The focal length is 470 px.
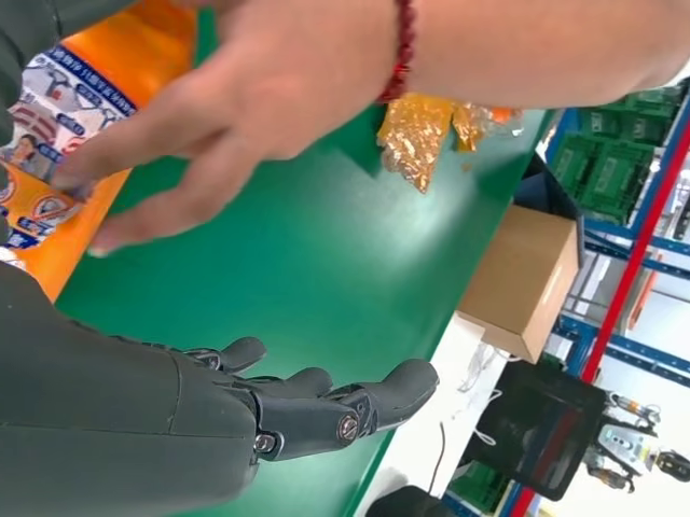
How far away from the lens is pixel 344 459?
2.068 feet

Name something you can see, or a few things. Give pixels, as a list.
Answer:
- orange bottle (50, 120)

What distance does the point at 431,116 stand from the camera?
1.616ft

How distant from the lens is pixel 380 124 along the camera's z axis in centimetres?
45.9

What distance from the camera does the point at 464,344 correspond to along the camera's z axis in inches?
31.11

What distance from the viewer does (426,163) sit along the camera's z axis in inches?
19.37

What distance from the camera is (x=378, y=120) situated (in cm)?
45.5

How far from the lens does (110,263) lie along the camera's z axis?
0.943 feet
